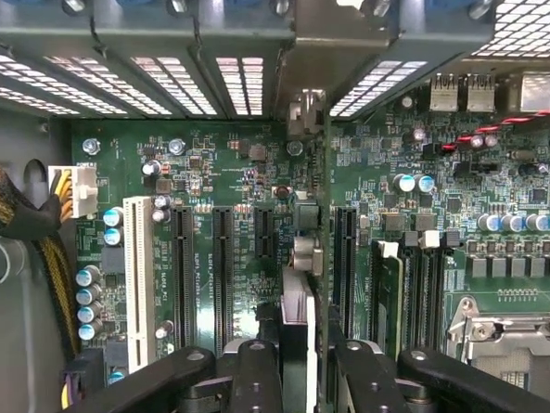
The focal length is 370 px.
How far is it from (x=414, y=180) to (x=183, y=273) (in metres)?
0.123

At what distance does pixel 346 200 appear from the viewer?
0.606 feet

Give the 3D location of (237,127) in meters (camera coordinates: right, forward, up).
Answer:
(-0.018, 0.180, 0.039)

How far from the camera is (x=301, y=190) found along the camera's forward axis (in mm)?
183

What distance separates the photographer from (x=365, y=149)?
0.183 meters

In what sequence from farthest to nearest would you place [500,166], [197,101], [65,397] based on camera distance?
1. [500,166]
2. [65,397]
3. [197,101]

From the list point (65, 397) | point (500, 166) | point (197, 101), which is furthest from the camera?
point (500, 166)

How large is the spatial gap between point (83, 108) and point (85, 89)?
0.121 feet

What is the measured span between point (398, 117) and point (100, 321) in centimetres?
18.1

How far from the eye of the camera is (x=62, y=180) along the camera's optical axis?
6.00 inches

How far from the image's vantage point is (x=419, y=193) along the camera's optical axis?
0.185m

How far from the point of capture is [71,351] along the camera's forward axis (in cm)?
18.0

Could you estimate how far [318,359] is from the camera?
12.1 centimetres

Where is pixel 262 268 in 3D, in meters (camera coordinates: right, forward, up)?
(-0.007, 0.186, -0.032)

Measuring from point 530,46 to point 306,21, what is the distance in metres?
0.110

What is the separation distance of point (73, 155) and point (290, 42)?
0.142 meters

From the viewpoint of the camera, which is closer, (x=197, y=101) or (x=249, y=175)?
(x=197, y=101)

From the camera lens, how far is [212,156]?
7.11 inches

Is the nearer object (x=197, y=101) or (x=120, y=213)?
(x=197, y=101)

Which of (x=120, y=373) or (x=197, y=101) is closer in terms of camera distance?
(x=197, y=101)

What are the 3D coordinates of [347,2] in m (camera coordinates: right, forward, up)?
(0.015, 0.074, 0.042)

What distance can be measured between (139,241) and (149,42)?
0.112 meters

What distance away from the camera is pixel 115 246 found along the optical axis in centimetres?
18.0
